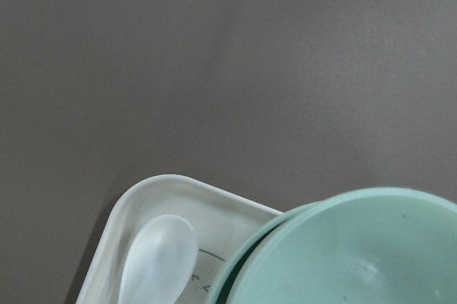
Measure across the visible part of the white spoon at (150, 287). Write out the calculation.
Real span ~ 3.1 cm
Edges: (121, 278), (177, 297)
Apparent span = sqrt((177 - 121)**2 + (297 - 278)**2) = 59 px
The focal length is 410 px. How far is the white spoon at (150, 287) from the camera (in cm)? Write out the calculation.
Distance from the camera = focal length * real span / apparent span = 410 * 3.1 / 59 = 21.5 cm
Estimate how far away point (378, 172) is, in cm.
25.1
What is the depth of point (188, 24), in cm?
24.5
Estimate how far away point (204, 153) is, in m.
0.241
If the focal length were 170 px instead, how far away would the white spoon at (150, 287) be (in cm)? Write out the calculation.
Distance from the camera = focal length * real span / apparent span = 170 * 3.1 / 59 = 8.9 cm
